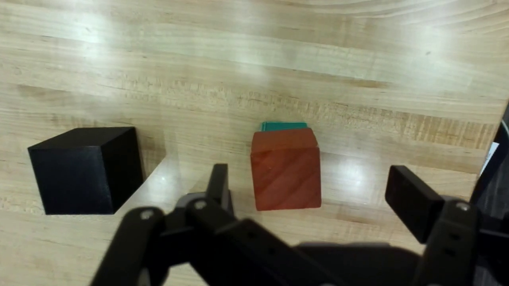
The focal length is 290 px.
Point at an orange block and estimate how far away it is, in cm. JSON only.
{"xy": [286, 175], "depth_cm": 20.4}
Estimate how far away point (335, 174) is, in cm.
31.1
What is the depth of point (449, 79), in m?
0.28
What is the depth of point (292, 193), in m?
0.21
